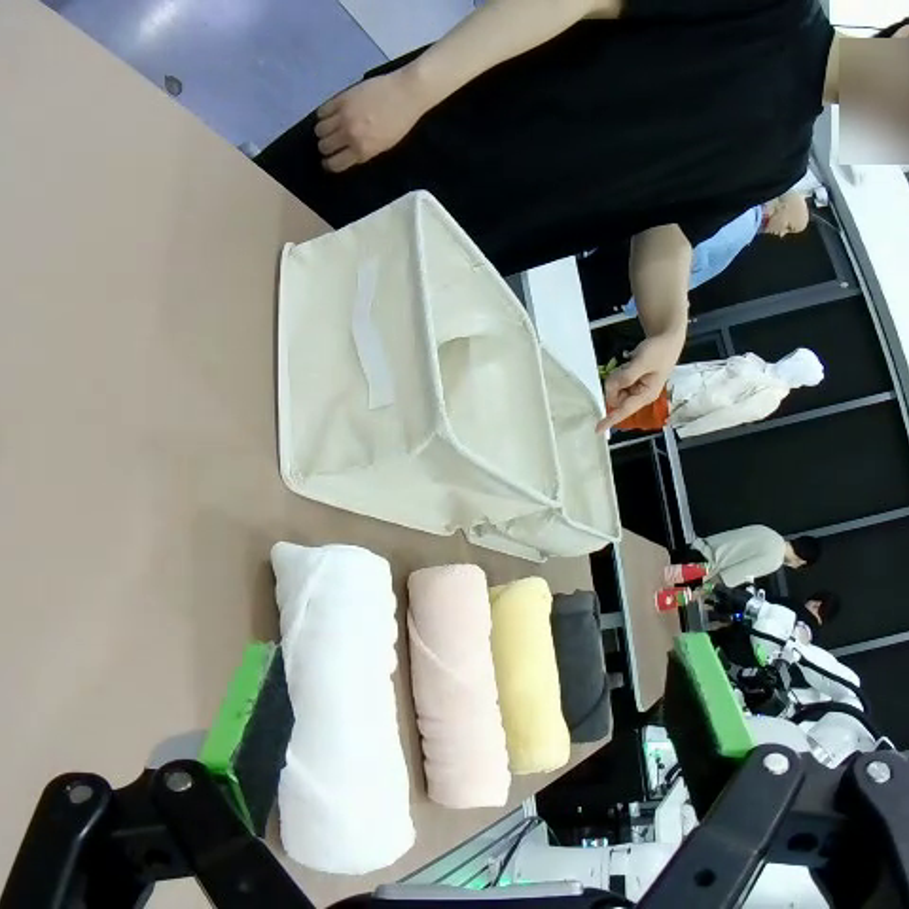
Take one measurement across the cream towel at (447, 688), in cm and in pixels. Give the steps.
Real size ~ 7.1 cm
Edges: (413, 693), (494, 683)
Size in pixels = sqrt((494 - 413)**2 + (693 - 683)**2) = 82 px
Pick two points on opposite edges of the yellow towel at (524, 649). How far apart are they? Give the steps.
Real size ~ 20.6 cm
Edges: (516, 581), (540, 771)
Size in pixels = sqrt((540 - 516)**2 + (771 - 581)**2) = 192 px
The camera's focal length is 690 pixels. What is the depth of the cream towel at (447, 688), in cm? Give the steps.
Depth = focal length * real size / size in pixels = 690 * 7.1 / 82 = 59.7 cm
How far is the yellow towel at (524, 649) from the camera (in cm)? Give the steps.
Depth = focal length * real size / size in pixels = 690 * 20.6 / 192 = 74.0 cm
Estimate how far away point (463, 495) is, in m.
0.589
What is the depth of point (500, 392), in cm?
72.7
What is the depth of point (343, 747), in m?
0.377
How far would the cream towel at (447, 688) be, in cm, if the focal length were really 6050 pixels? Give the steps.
Depth = focal length * real size / size in pixels = 6050 * 7.1 / 82 = 523.8 cm
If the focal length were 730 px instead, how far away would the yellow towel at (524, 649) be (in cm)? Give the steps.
Depth = focal length * real size / size in pixels = 730 * 20.6 / 192 = 78.3 cm
